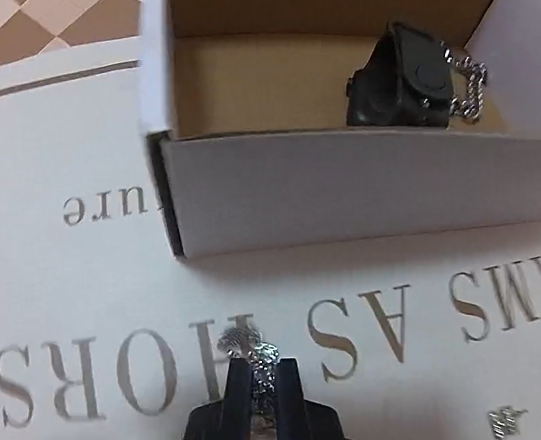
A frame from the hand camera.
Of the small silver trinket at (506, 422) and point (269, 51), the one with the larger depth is point (269, 51).
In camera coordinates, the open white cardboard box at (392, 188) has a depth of 11.8 centimeters.
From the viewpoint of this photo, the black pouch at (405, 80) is 12.2 centimeters away.
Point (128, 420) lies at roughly 11.9 centimeters from the camera.
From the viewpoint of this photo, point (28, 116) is 16.5 centimeters away.
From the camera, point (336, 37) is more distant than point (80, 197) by 5.2 centimeters.
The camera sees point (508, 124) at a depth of 19.6 centimeters.
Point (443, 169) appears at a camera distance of 11.0 centimeters.
